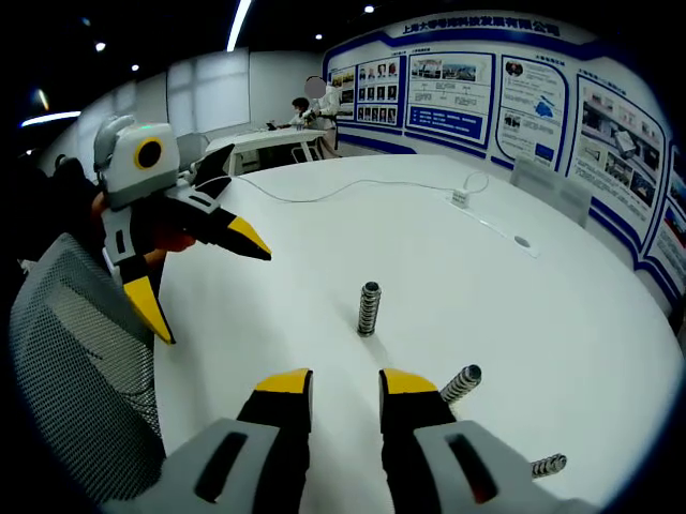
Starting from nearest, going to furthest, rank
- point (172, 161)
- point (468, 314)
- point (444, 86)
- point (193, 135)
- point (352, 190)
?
point (172, 161), point (468, 314), point (352, 190), point (444, 86), point (193, 135)

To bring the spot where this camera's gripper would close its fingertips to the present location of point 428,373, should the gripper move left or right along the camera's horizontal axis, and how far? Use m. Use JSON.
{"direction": "right", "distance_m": 0.064}

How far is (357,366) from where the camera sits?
6.87 inches

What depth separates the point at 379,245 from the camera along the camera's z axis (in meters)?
0.319

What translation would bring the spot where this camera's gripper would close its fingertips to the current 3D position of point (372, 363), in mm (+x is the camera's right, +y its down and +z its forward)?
(17, 22, 52)

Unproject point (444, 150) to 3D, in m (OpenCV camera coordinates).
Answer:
(1.102, -1.305, 2.181)

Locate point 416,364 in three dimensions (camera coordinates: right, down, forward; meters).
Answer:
(0.059, 0.087, 0.176)

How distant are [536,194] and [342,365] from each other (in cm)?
104.7

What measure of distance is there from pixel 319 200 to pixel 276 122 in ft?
14.261

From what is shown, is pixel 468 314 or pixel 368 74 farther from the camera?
pixel 368 74

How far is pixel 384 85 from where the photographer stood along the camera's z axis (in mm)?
2413

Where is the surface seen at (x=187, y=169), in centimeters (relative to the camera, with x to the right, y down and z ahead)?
(-184.4, -108.8, 194.1)

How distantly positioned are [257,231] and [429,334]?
0.294 metres

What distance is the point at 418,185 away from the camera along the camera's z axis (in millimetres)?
558

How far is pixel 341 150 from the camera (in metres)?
4.052

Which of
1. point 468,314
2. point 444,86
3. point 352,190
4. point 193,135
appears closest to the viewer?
point 468,314

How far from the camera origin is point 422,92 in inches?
78.71

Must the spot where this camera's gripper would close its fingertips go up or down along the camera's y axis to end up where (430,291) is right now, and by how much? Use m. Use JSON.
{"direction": "up", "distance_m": 0.030}

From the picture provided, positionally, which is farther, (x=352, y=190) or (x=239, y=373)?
(x=352, y=190)

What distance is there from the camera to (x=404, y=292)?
0.804 feet

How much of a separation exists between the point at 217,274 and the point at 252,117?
445.3cm

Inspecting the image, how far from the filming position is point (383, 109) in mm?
2672

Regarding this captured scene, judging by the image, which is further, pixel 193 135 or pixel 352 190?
pixel 193 135

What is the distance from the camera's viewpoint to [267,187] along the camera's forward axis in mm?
518

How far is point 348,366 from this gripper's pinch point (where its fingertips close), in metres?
0.054

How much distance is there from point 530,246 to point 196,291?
0.566m

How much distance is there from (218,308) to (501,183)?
1.009 m
